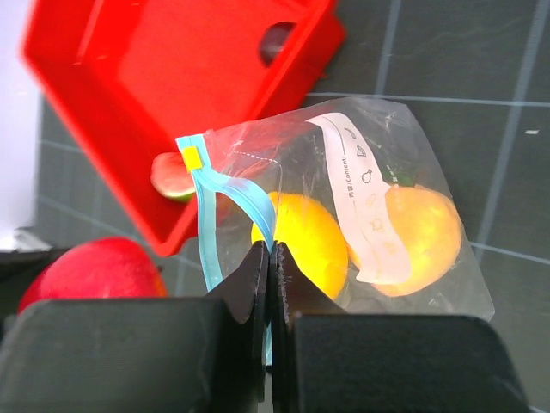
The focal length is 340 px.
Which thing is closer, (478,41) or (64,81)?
(478,41)

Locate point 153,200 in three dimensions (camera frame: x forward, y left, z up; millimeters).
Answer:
(392, 144, 7)

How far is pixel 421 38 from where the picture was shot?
275 millimetres

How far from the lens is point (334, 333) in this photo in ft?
0.106

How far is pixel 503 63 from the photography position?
0.246 meters

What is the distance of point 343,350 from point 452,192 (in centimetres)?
27.2

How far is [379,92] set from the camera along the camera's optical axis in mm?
295

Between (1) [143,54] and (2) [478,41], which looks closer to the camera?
(2) [478,41]

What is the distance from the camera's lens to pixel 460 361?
0.031 metres

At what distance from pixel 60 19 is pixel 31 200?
38.2 centimetres

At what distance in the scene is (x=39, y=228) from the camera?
0.659m

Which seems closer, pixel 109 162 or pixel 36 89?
pixel 109 162

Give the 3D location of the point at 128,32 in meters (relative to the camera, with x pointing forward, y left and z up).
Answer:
(0.479, 0.213, 0.250)

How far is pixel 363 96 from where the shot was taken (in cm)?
30.3

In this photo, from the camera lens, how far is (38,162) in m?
0.651

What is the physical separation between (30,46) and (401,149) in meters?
0.547

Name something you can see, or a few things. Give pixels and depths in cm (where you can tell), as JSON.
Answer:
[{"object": "yellow lemon", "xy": [306, 241]}, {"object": "orange ball", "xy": [422, 228]}, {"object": "teal zipper", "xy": [236, 194], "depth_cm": 14.2}]

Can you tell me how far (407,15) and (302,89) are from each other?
4.15 inches
